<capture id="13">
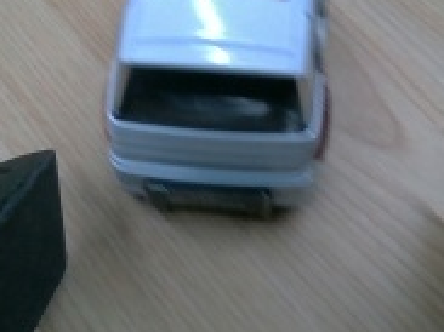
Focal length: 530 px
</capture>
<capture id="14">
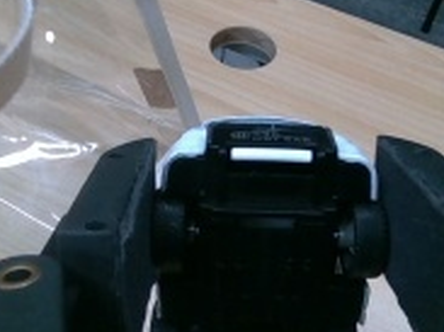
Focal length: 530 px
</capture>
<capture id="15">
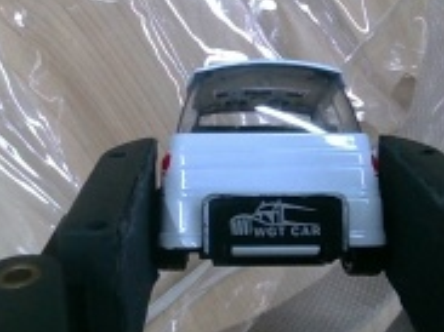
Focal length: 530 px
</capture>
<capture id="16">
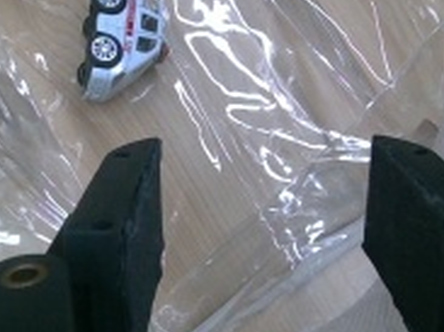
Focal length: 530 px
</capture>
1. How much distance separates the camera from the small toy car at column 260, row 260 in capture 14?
3.7 inches.
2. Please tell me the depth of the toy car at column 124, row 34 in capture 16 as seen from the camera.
9.8 inches.
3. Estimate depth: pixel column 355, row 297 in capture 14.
3.8 inches.
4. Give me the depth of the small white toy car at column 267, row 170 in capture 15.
3.6 inches.
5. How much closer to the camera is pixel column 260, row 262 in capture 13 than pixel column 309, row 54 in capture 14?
11.3 inches.
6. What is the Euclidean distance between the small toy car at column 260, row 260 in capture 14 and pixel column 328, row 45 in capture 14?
13.2 inches.
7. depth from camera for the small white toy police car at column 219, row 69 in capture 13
3.2 inches.
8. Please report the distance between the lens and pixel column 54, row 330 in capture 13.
3.9 inches.
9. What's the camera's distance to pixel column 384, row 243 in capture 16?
3.8 inches.
